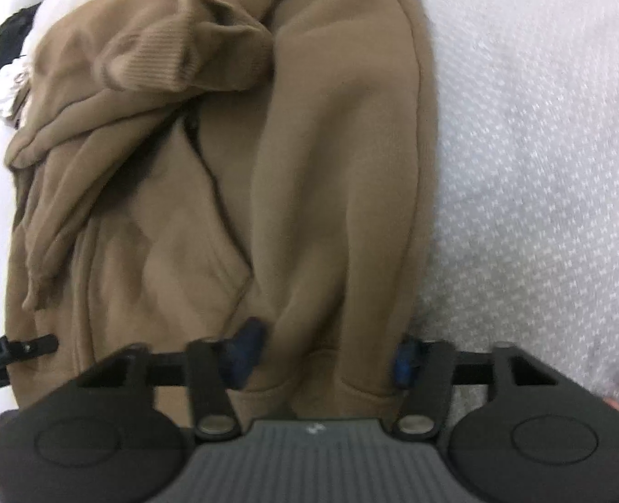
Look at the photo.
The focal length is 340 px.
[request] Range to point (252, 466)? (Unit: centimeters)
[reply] That's 4.7 cm.
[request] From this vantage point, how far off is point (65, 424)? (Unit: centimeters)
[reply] Roughly 4.8 cm.
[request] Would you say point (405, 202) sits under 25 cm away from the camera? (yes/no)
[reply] yes
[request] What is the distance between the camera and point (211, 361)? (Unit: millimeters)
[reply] Point (211, 361) sits about 84 mm away.
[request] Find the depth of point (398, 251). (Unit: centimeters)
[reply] Maybe 11.7 cm.
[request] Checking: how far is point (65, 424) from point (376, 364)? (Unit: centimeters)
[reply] Straight line: 10.1 cm.
